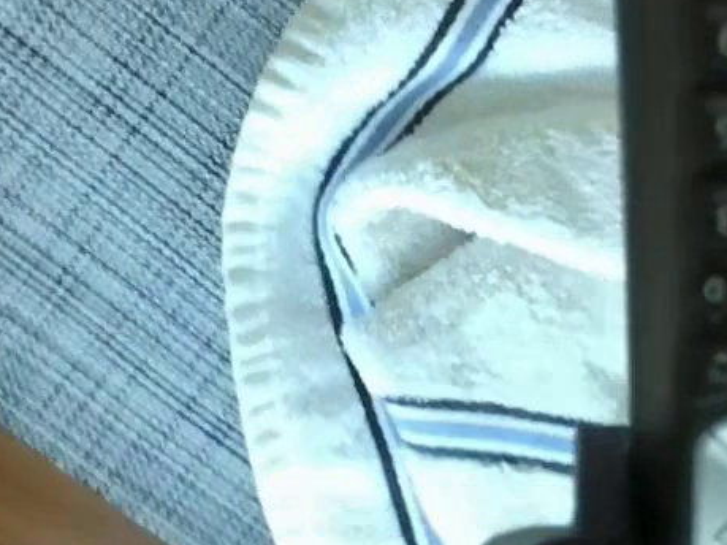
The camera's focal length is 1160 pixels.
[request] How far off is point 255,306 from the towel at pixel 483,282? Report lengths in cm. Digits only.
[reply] 6.5
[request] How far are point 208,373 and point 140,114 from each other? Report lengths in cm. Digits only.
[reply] 7.7
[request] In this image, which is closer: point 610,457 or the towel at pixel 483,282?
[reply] point 610,457
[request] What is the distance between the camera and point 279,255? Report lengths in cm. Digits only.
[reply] 34.1
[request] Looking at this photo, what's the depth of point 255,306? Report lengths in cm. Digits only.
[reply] 33.6
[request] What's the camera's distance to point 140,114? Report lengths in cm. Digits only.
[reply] 35.6
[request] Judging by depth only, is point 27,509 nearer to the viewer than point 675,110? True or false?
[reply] false
